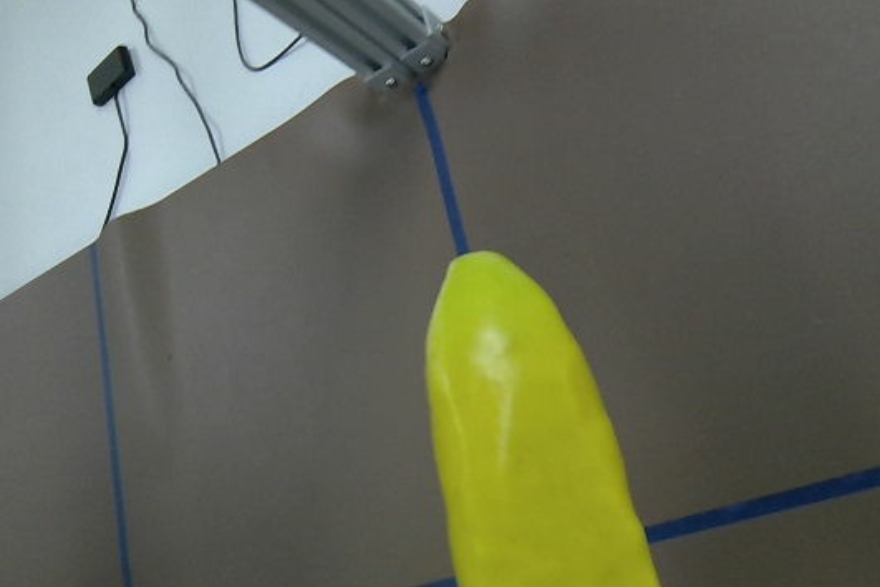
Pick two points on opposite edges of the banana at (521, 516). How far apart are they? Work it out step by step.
True span ≈ 3.4 cm
Endpoints: (449, 533), (628, 492)
Span in pixels = √((628 - 449)² + (533 - 492)²) = 184 px
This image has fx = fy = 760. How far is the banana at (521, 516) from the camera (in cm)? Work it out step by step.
Distance = focal length × true span / span in pixels = 760 × 3.4 / 184 = 14.0 cm
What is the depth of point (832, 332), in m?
0.419
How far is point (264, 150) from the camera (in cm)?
65.0
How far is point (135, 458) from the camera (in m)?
0.677
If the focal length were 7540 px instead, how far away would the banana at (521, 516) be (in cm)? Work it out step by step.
Distance = focal length × true span / span in pixels = 7540 × 3.4 / 184 = 139.3 cm
